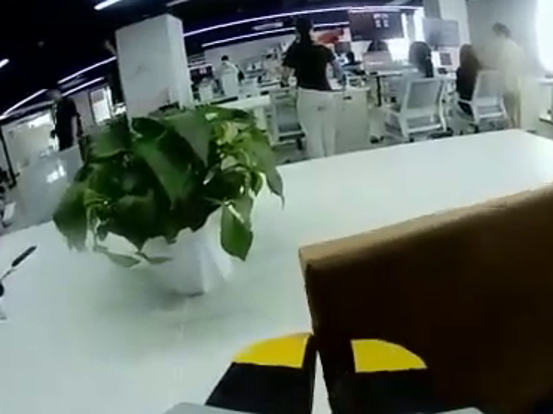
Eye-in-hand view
Operator: Compute the depth difference, the surface at [385, 141] minus the surface at [103, 301].
Robot: About 2.34 metres.
Operator: Quick one: depth of the surface at [216, 2]?
Robot: Maybe 4.73 metres.
Operator: Depth order question: does the surface at [207, 76] come after the surface at [378, 138] going away from the camera? Yes or no?
Robot: Yes
Operator: Which of the surface at [375, 11] and the surface at [234, 204] is at the greater distance from the camera?
Robot: It's the surface at [375, 11].
